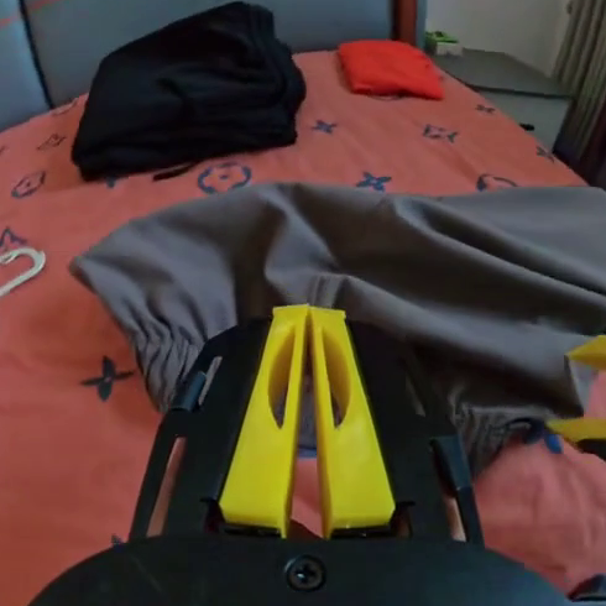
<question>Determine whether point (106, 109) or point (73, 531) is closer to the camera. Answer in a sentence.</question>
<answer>When point (106, 109) and point (73, 531) are compared by distance to the camera, the closer is point (73, 531).</answer>
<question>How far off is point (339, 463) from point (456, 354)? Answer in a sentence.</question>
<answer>A string stretched from point (456, 354) to point (339, 463) would measure 18 centimetres.</answer>
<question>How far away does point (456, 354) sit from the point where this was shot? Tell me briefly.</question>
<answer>Point (456, 354) has a depth from the camera of 22 centimetres.</answer>
